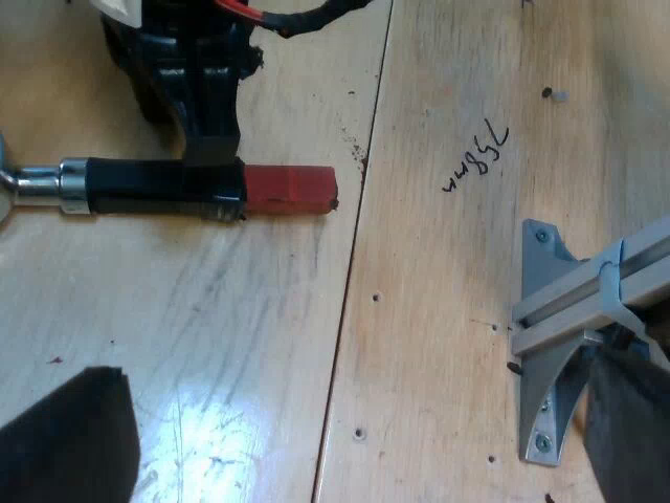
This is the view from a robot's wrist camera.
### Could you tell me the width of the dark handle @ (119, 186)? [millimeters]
Around 25 mm across.

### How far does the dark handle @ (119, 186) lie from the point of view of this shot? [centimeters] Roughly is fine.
Somewhere near 30 cm.

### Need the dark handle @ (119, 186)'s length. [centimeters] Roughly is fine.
Roughly 7 cm.

